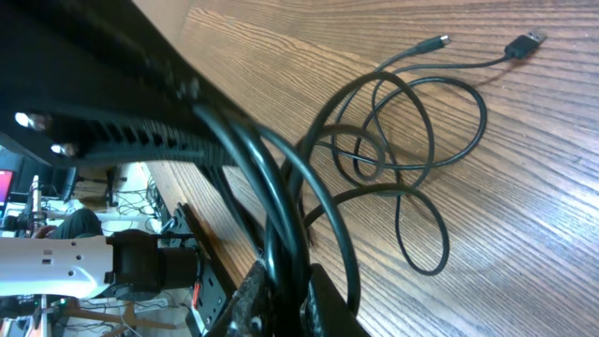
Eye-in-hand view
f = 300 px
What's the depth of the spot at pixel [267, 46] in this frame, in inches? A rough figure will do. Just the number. 20
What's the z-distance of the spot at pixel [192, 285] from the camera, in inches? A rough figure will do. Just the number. 19
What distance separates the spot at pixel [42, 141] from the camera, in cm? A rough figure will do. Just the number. 10
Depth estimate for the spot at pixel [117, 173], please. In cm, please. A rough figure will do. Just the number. 375
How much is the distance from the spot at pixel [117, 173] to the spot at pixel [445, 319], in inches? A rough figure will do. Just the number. 166
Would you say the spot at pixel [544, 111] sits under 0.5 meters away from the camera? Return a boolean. true
